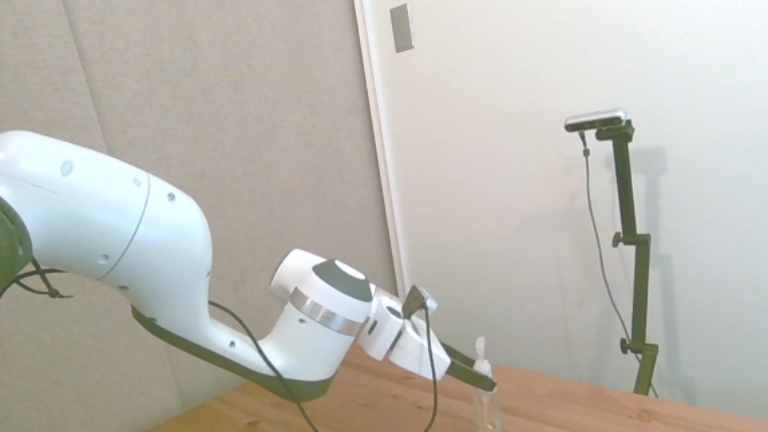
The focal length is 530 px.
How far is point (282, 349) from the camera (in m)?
0.64
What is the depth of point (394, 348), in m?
0.70
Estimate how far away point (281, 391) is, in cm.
63.0
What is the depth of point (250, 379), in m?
0.61
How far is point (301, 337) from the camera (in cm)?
63.2
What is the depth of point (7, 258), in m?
0.37
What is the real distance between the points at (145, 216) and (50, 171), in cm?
7.4
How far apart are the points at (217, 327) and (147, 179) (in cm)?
17.1
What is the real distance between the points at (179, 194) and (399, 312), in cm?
32.9
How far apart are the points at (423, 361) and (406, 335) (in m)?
0.04
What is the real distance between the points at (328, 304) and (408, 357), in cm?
13.5
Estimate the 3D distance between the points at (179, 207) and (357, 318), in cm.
24.5
